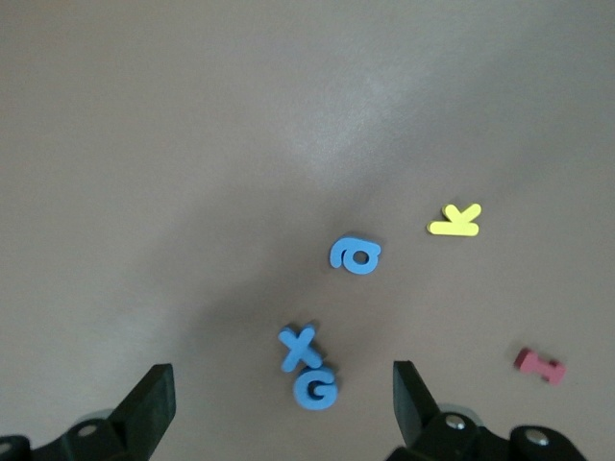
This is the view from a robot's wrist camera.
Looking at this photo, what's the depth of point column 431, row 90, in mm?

246 millimeters

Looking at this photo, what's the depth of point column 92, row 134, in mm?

254 millimeters

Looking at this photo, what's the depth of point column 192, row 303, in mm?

270 millimeters

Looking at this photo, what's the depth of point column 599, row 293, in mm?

262 millimeters

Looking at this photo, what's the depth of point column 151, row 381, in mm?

130 millimeters

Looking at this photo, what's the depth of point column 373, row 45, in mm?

242 millimeters

